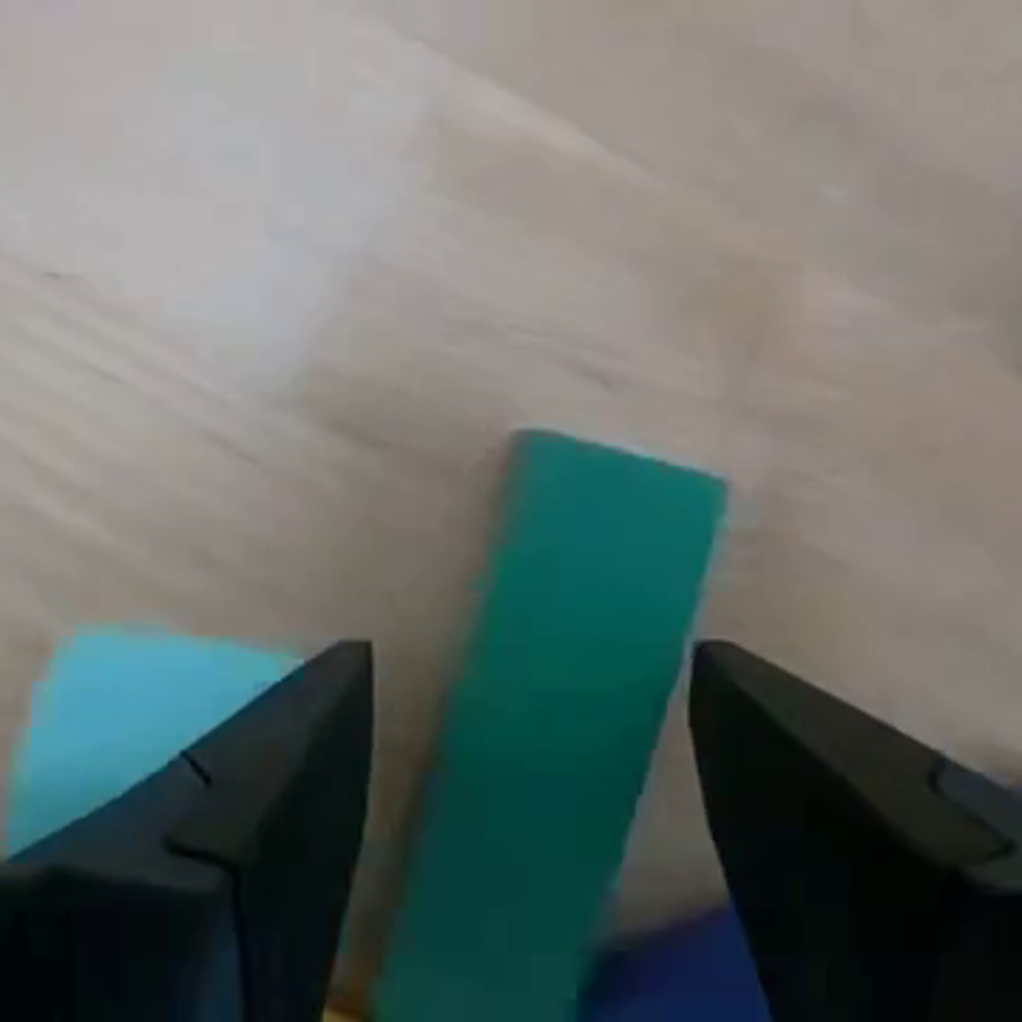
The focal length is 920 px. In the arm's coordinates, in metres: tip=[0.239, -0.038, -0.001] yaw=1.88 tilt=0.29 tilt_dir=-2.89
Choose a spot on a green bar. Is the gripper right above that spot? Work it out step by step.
Green bar: pixel (569, 682)
Going straight down, the gripper lands at: (535, 664)
Gap right in the picture ≈ 0.005 m
Gap up in the picture ≈ -0.002 m
Picture right, in the arm's axes = (cos(yaw), sin(yaw)) = (cos(1.88), sin(1.88)) = (-0.304, 0.953)
Picture up, in the arm's axes = (-sin(yaw), cos(yaw)) = (-0.953, -0.304)
Move = gap right × picture right + gap up × picture up = 0.005 × (-0.304, 0.953) + (-0.002) × (-0.953, -0.304) = (0.000, 0.005) m
Goal = tip + move = (0.239, -0.038) + (0.000, 0.005) = (0.239, -0.033) m
Distance to move = √(0.000² + 0.005²) = 0.005 m
Lined up (within 0.02 m)? 0.005 < 0.02, so yes
